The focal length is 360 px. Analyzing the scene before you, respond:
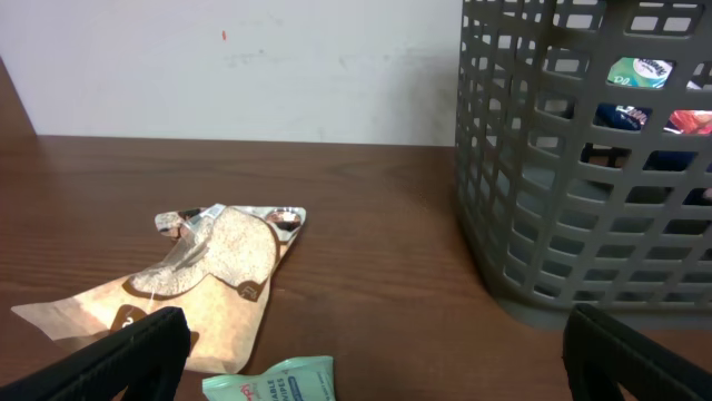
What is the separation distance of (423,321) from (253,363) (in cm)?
14.0

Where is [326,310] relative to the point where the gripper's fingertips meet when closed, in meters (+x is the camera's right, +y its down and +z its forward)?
(-0.027, 0.060, 0.218)

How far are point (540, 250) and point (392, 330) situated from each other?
131mm

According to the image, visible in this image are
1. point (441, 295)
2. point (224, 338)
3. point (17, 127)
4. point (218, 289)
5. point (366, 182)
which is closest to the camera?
point (224, 338)

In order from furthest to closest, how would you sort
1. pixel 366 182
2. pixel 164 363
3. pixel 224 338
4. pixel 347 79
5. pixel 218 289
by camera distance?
1. pixel 347 79
2. pixel 366 182
3. pixel 218 289
4. pixel 224 338
5. pixel 164 363

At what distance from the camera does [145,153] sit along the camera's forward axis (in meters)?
0.57

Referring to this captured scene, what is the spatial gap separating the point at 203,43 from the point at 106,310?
41.1cm

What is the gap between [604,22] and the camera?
164 mm

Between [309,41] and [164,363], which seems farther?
[309,41]

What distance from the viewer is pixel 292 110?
587mm

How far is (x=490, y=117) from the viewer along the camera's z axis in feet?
0.94

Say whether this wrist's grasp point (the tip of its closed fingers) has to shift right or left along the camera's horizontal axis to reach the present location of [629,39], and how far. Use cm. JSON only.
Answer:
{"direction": "right", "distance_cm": 12.4}

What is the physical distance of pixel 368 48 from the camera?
53.1 cm

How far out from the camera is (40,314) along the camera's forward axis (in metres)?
0.25

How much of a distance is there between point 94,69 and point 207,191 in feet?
0.98

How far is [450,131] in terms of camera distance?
1.965ft

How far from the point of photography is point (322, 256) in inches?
14.68

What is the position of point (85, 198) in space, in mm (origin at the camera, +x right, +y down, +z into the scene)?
(-350, -4, 457)

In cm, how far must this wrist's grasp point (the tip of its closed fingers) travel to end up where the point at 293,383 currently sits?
15.7

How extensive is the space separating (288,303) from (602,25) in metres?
0.29

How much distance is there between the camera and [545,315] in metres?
0.29

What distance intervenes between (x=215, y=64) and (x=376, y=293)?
436 mm

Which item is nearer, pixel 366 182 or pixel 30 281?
pixel 30 281

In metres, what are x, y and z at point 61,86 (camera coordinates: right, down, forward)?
(-0.480, -0.186, 0.577)

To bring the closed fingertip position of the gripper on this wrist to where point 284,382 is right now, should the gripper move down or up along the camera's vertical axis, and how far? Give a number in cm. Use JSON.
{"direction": "down", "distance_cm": 7.9}

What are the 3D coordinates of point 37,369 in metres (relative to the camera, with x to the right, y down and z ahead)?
(-0.234, 0.122, 0.260)

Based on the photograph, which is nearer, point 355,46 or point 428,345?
point 428,345
